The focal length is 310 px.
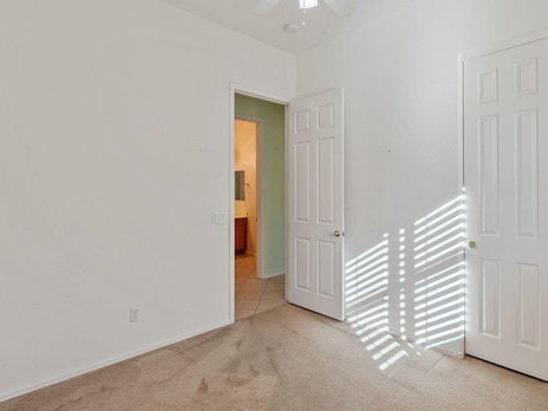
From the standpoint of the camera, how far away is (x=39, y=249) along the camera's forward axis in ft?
7.31

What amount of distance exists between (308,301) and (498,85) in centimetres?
259

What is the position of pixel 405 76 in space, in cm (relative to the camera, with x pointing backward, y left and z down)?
(-254, -114, -111)

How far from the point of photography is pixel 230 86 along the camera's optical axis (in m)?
3.05

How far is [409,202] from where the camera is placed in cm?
255

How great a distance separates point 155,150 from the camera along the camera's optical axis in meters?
2.67

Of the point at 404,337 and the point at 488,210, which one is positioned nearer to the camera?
the point at 488,210

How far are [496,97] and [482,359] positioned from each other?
1.92 m

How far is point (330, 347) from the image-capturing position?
8.35 feet

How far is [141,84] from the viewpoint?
2.59 m

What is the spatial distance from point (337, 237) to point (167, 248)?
1.55 m

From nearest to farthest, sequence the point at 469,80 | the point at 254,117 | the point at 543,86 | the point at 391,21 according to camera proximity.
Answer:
the point at 543,86 → the point at 469,80 → the point at 391,21 → the point at 254,117

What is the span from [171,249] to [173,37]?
5.97 feet

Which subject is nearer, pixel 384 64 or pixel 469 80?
pixel 469 80

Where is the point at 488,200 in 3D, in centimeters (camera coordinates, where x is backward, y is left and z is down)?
(-212, -157, -4)

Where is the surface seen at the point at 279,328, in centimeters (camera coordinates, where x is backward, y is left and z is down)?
(-294, -7, 114)

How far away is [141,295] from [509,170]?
116 inches

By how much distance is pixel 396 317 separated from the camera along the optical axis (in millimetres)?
2680

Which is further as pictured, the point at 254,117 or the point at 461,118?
the point at 254,117

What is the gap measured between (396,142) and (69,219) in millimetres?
2578

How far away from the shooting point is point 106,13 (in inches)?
95.7

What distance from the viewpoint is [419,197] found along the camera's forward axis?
2.48 m

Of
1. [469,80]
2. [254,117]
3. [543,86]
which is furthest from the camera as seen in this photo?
[254,117]
